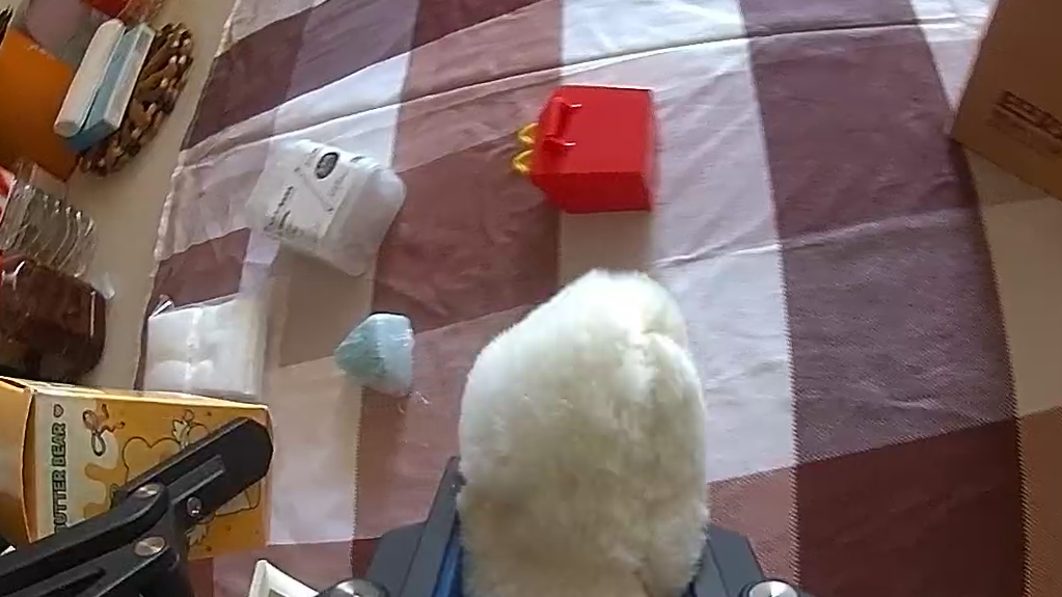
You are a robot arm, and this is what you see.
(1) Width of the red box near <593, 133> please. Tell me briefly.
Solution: Around 5.9 cm across.
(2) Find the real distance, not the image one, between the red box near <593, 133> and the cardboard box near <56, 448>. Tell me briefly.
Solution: The distance is about 24.5 cm.
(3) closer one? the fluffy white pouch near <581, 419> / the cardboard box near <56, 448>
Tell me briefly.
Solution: The fluffy white pouch is closer to the camera.
